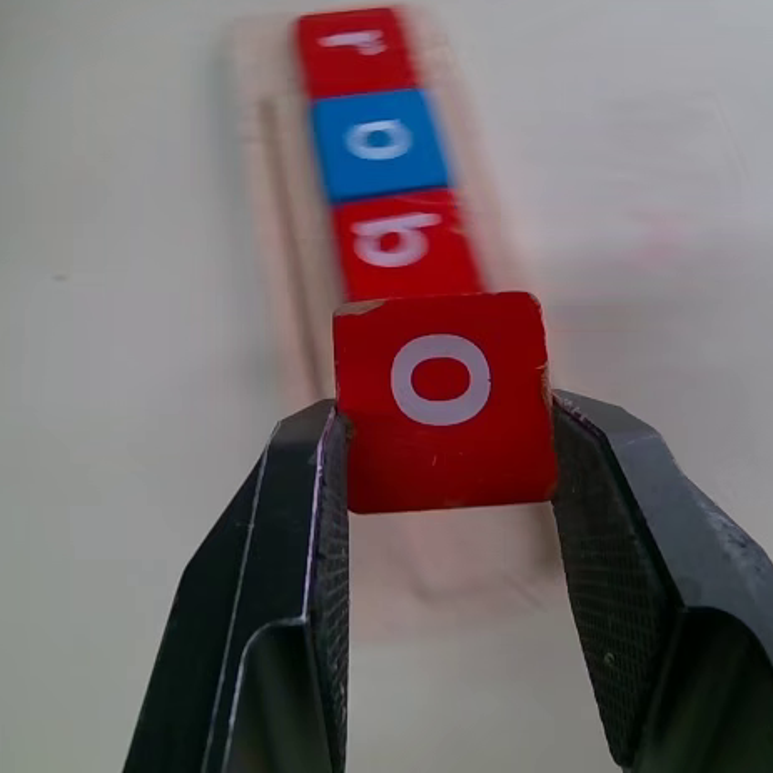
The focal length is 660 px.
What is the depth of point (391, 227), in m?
0.157
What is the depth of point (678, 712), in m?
0.062
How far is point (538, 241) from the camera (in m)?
0.169
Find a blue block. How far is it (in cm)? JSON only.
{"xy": [378, 139], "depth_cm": 16.7}
